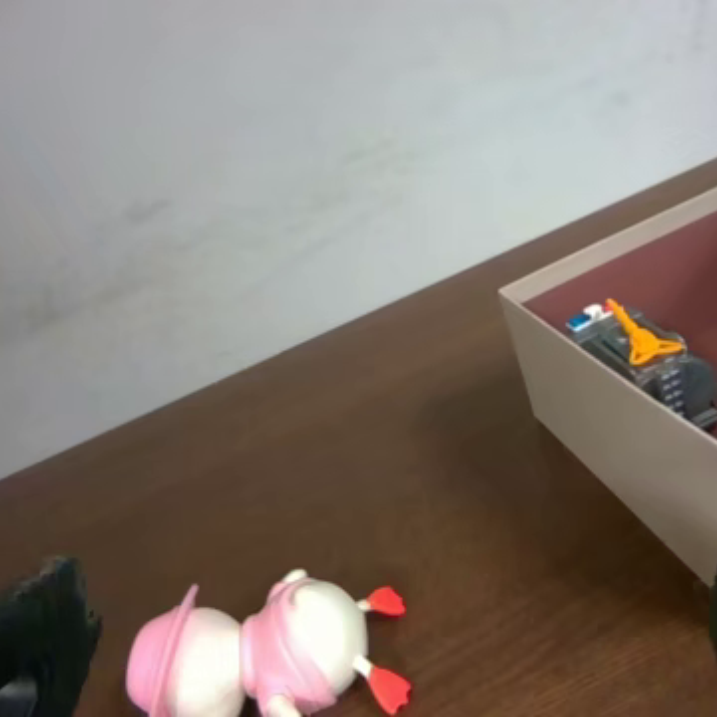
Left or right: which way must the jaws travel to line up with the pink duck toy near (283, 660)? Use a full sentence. Relative to my fingers, the pink duck toy near (283, 660) is on my left.
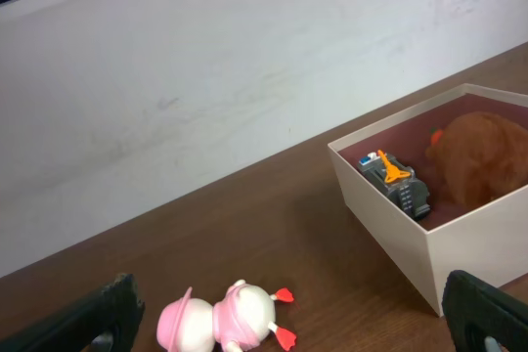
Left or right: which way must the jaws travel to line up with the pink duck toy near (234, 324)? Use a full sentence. Relative to my fingers, the pink duck toy near (234, 324) is on my left.
